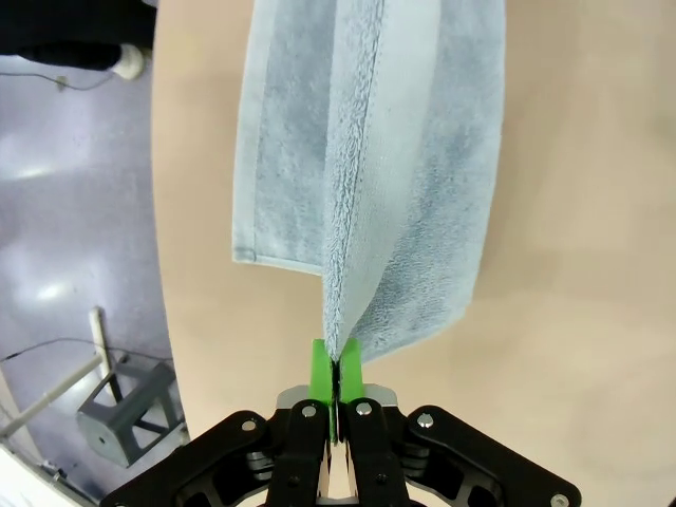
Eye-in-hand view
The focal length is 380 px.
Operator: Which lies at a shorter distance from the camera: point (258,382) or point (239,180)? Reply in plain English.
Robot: Looks like point (239,180).
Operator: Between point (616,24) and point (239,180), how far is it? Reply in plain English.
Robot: It comes to 292mm.
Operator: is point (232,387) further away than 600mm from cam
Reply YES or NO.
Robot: NO
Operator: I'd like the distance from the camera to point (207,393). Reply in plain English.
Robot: I'd estimate 337mm.
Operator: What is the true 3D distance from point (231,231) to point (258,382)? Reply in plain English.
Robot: I'd say 133mm.
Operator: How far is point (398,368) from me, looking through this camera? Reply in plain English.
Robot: It's about 282mm away.
